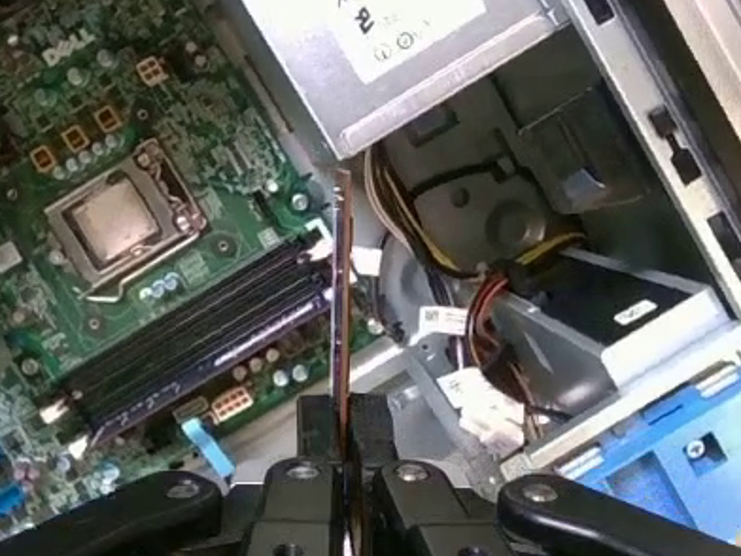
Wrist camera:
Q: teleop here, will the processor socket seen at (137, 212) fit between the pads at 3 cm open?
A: no
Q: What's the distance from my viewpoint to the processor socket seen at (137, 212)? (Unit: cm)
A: roughly 36.3 cm
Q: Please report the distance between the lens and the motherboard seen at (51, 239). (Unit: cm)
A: roughly 36.6 cm
